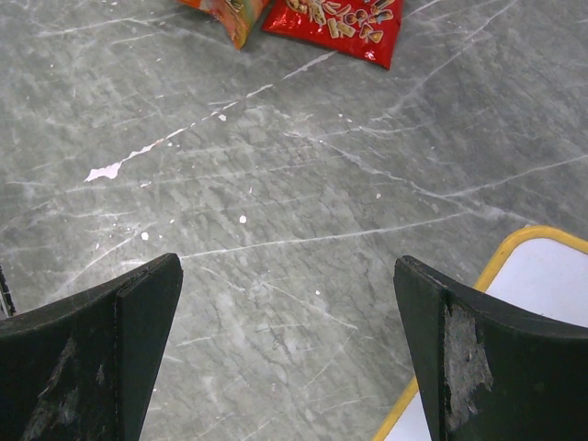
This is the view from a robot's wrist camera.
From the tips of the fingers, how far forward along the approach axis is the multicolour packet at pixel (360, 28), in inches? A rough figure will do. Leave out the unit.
12
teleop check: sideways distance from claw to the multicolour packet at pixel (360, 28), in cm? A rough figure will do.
6 to the right
